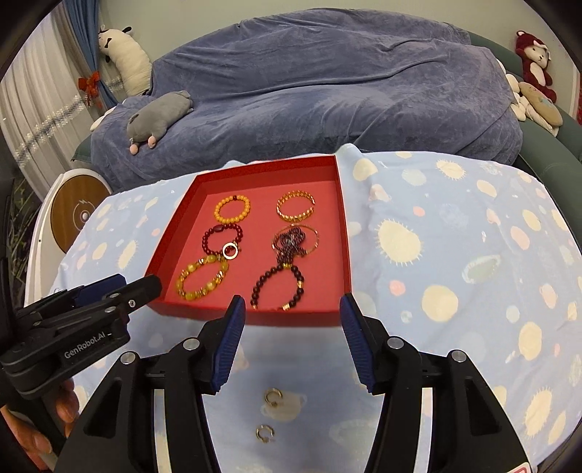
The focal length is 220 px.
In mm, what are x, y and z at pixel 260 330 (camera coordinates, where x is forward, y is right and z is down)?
(223, -33, 89)

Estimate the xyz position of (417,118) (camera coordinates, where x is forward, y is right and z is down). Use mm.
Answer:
(651, 465, -470)

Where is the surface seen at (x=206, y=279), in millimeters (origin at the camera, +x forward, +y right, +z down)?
(275, -112, 45)

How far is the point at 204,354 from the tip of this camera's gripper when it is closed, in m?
0.066

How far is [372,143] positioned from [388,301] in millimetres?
711

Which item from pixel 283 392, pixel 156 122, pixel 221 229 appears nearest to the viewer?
pixel 283 392

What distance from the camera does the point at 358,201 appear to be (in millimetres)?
314

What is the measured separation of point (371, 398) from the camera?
16.1 centimetres

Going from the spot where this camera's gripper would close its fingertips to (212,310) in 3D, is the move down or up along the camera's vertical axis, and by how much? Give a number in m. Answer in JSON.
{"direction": "down", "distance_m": 0.026}

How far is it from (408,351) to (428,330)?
16.2cm

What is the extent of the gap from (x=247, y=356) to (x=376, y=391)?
6.87 inches

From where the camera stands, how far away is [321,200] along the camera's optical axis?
1.077ft

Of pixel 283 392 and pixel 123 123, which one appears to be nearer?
pixel 283 392

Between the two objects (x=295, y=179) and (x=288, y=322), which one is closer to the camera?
(x=288, y=322)

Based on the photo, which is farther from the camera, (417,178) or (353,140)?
(353,140)

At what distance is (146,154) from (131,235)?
750 mm

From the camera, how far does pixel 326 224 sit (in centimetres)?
29.7

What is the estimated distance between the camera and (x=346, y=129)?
72.4 cm

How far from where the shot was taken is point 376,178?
314 millimetres

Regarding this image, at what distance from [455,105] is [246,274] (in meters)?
1.025

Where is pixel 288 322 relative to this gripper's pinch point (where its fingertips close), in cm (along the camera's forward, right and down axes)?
(7.7, -0.4, 3.8)

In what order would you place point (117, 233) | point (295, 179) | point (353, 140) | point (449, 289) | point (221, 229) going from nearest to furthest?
1. point (449, 289)
2. point (221, 229)
3. point (295, 179)
4. point (117, 233)
5. point (353, 140)

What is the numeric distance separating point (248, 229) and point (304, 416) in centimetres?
24.8

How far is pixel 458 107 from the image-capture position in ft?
2.014

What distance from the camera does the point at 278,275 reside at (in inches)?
10.31

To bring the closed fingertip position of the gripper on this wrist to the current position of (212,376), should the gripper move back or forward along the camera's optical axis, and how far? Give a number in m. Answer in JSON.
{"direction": "back", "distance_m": 0.066}

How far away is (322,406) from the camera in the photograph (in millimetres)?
166
